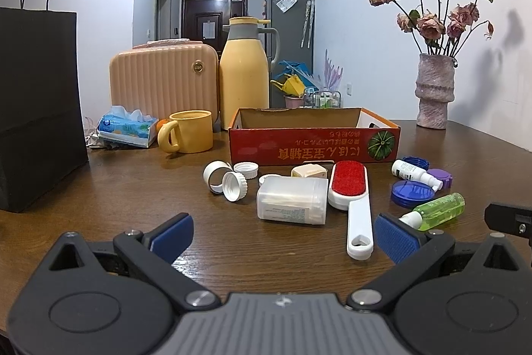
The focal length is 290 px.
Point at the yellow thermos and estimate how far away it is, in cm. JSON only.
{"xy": [246, 70], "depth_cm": 71.7}
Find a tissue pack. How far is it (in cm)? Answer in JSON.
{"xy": [126, 129], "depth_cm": 58.1}
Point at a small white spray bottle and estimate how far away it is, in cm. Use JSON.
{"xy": [415, 173], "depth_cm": 42.6}
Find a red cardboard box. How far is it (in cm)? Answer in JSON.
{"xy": [312, 143], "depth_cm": 50.7}
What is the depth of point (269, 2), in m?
2.99
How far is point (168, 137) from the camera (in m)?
0.59
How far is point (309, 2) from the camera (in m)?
3.03
